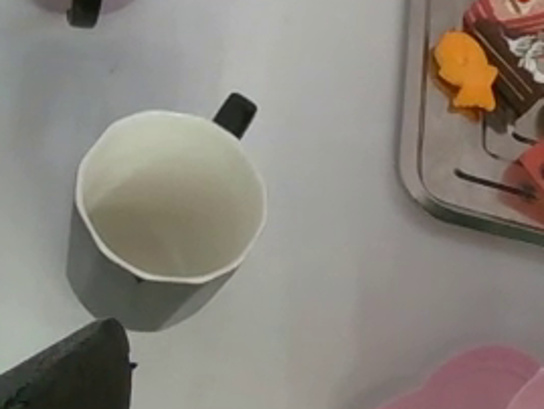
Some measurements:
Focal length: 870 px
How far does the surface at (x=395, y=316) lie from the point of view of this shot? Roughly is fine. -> 52 cm
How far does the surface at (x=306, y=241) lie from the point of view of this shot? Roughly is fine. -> 53 cm
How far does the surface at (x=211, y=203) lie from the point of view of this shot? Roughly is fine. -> 44 cm
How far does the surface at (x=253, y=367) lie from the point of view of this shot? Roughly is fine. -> 49 cm
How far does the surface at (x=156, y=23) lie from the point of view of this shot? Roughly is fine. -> 56 cm
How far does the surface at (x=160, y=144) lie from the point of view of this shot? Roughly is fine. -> 42 cm
